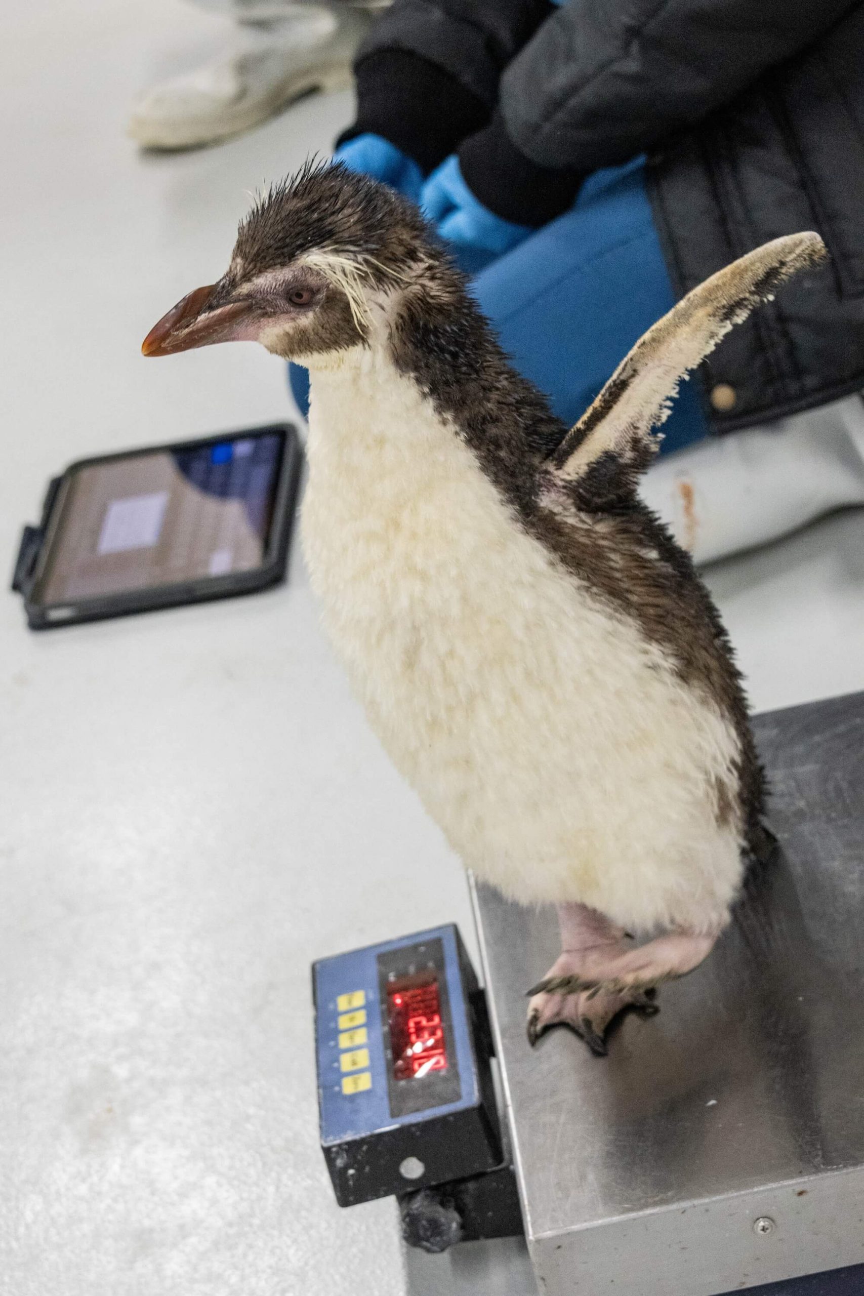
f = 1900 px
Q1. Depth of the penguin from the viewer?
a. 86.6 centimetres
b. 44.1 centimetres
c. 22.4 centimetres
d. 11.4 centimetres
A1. a.

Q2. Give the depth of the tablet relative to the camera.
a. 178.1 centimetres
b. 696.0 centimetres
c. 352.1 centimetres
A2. a.

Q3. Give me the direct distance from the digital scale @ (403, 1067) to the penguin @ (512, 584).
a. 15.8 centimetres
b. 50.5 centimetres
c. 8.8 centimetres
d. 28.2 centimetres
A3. d.

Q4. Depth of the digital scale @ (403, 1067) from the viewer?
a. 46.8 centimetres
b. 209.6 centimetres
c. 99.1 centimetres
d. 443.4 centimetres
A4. c.

